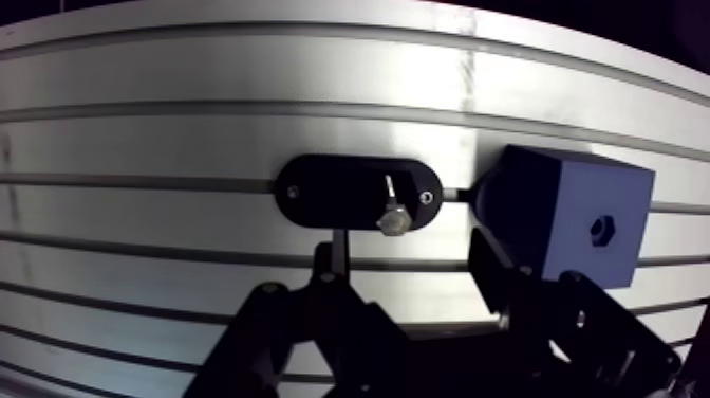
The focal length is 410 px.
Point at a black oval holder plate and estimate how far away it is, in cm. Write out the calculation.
Location: (329, 186)
Opposite edges: (274, 189), (441, 196)
Span in pixels = √((441 − 274)² + (196 − 189)²) = 167 px
Real span ≈ 10.3 cm
Distance from the camera = focal length × real span ÷ span in pixels = 410 × 10.3 ÷ 167 = 25.3 cm
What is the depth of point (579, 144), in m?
0.25
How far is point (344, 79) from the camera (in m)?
0.24
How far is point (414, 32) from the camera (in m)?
0.24
